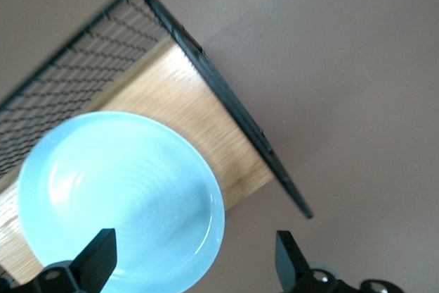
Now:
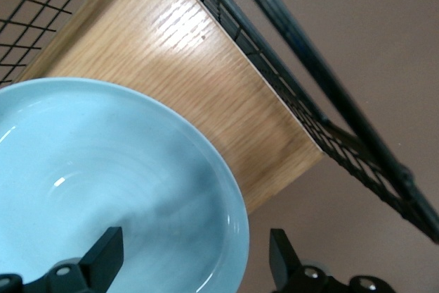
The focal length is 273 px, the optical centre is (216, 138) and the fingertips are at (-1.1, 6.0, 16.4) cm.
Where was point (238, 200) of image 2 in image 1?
[218, 197]
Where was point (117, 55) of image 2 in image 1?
[149, 98]
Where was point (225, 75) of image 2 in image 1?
[216, 116]
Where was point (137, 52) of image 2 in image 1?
[162, 97]
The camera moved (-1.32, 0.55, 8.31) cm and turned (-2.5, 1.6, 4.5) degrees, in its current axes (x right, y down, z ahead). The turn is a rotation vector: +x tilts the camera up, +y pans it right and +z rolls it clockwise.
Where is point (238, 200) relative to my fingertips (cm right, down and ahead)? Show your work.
In image 1: (218, 197)
Lens distortion: small
Without the rotation = (218, 197) rotated by (2.5, -1.6, -4.5) degrees = (215, 185)
Shift in x = 215 - 238 = -23 px
Pixels from centre = 215 - 216 = -1 px
Depth = (focal length * move right - pixels from centre * move ahead) / shift = (273 * (-1.32) - (-1) * 8.31) / (-23) = (-360.36 - (-8.31)) / (-23) = -352.05 / (-23) = 15.3 cm
Right of the camera = (x - centre x) * depth / focal length = (238 - 216) * 15.3 / 273 = 1.2 cm
Down from the camera = (y - centre y) * depth / focal length = (200 - 138) * 15.3 / 273 = 3.5 cm
Offset = (right, down, depth) - fingertips = (1.2, 3.5, 15.3) - (-1.1, 6.0, 16.4) = (2.3, -2.5, -1.1) cm
Between the fingers? no
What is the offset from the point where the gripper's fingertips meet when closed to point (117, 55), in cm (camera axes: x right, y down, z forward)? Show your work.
In image 1: (149, 98)
Lens distortion: small
Without the rotation = (149, 98) rotated by (2.5, -1.6, -4.5) degrees = (137, 91)
Shift in y = 91 - 55 = 36 px
Pixels from centre = 91 - 138 = -47 px
Depth = (focal length * move down - pixels from centre * move ahead) / shift = (273 * 0.55 - (-47) * 8.31) / 36 = (150.15 - (-390.57)) / 36 = 540.72 / 36 = 15.0 cm
Right of the camera = (x - centre x) * depth / focal length = (117 - 216) * 15.0 / 273 = -5.4 cm
Down from the camera = (y - centre y) * depth / focal length = (55 - 138) * 15.0 / 273 = -4.6 cm
Offset = (right, down, depth) - fingertips = (-5.4, -4.6, 15.0) - (-1.1, 6.0, 16.4) = (-4.3, -10.6, -1.4) cm
Between the fingers? no
